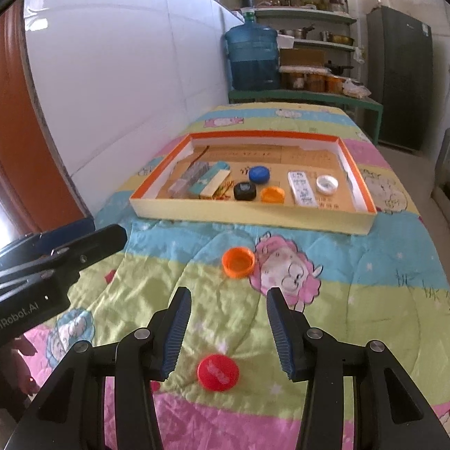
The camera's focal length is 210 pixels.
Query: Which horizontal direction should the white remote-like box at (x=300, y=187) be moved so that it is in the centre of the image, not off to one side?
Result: left
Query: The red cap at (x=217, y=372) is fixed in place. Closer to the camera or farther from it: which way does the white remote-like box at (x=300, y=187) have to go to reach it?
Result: closer
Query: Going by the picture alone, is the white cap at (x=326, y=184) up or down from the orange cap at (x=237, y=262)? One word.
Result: up
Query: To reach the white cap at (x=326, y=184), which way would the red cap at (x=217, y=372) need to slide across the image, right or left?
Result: right
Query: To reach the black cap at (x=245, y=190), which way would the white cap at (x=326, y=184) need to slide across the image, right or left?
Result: left
